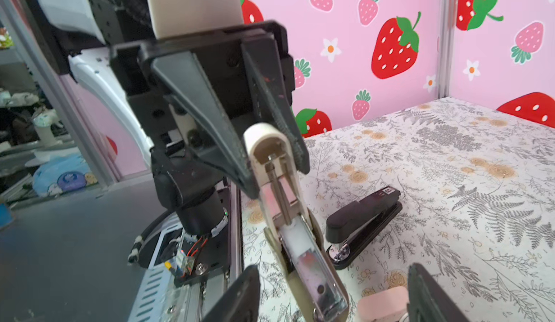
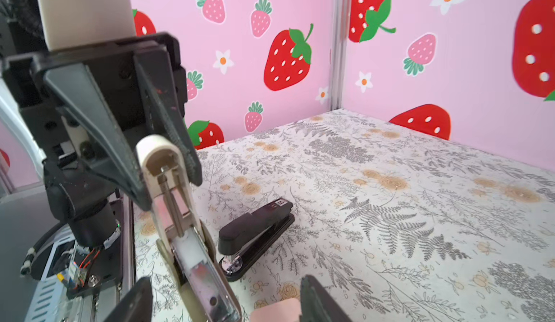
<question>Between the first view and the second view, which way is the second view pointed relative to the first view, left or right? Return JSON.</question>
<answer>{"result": "right"}</answer>
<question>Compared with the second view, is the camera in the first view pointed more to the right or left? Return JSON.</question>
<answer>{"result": "left"}</answer>
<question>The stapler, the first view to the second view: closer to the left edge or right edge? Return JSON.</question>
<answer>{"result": "left edge"}</answer>
